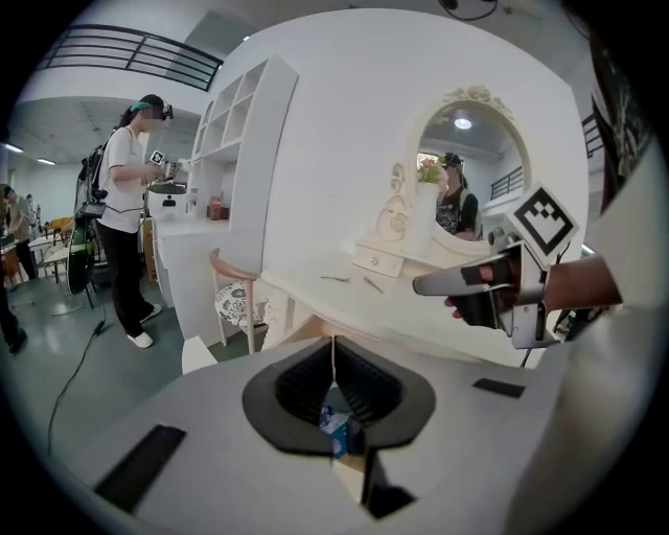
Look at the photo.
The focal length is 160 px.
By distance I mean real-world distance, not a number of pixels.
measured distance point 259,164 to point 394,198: 30 inches
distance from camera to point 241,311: 26 inches
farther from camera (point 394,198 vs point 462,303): point 394,198
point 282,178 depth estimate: 34 inches
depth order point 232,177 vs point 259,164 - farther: point 232,177
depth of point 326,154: 27 inches
